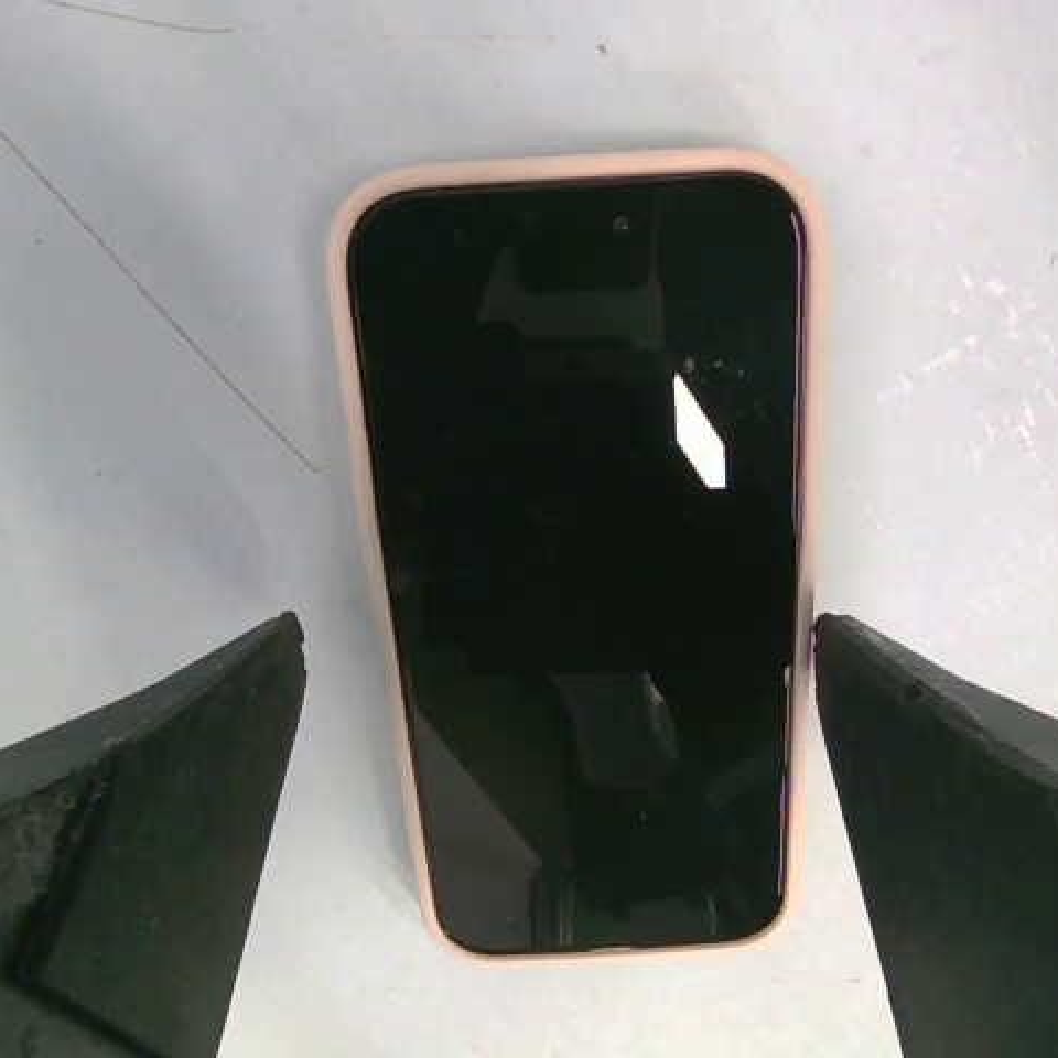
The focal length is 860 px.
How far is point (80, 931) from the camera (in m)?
0.08
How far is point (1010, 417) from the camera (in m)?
0.15
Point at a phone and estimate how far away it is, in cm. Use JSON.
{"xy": [576, 549], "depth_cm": 14.4}
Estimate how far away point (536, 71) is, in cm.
12.7
